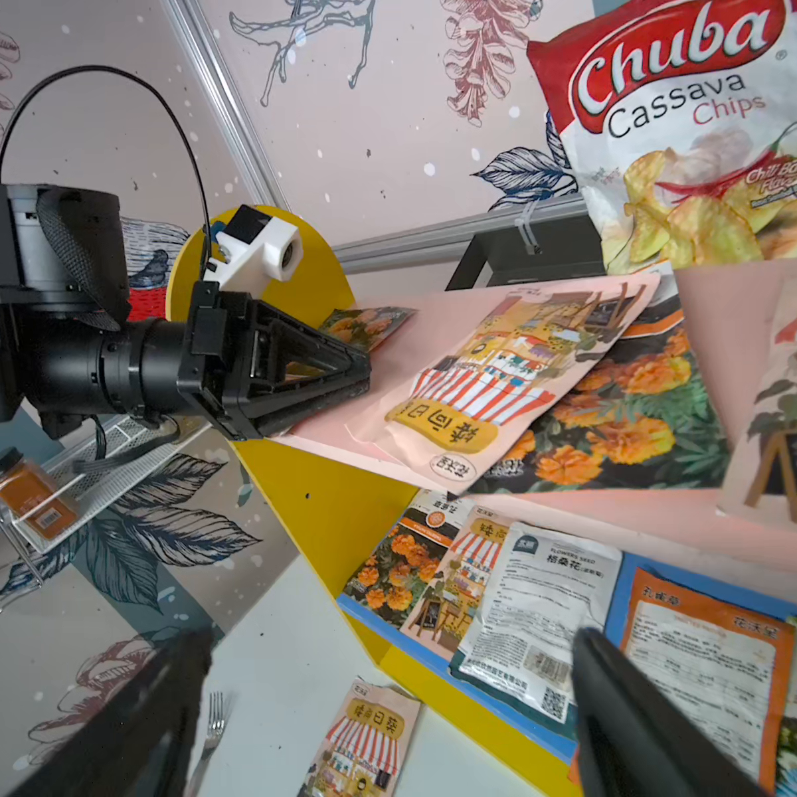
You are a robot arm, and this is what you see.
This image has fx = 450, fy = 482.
The bag @ (689,89), left of the hand or right of it?
A: right
B: left
A
Lateral offset, tool tip to the marigold packet @ (454,419)?
A: 38 millimetres to the right
B: 38 millimetres to the left
A
Looking down the gripper's axis, how far ahead of the tips is the bag @ (689,89)?
A: 129 millimetres
B: 297 millimetres
C: 195 millimetres
B
Would the gripper still be short of the marigold packet @ (454,419) after advancing 100 millimetres in the direction it points?
A: Yes
B: No
A
